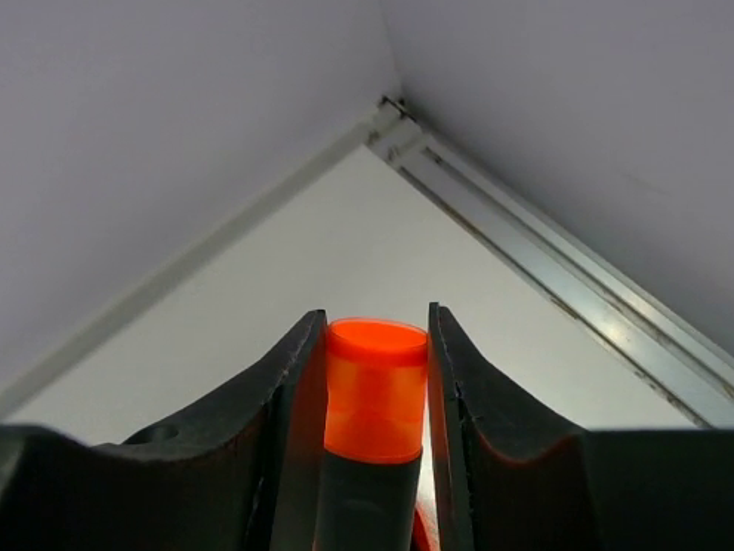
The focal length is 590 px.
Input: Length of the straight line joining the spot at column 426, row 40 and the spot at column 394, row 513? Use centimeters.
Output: 38.4
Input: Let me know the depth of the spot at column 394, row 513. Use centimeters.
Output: 15.9
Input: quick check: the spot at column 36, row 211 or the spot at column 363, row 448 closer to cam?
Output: spot at column 363, row 448
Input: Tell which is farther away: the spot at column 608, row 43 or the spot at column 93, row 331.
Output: spot at column 93, row 331
